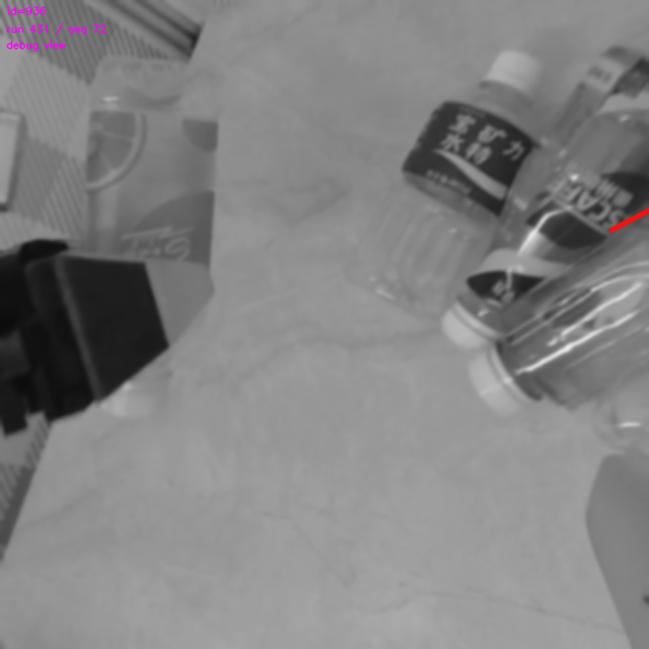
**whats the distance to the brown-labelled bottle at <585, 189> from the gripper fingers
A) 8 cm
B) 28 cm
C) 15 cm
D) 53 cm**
B

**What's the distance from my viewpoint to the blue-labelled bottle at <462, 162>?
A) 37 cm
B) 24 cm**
A

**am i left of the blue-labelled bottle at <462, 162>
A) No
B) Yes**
B

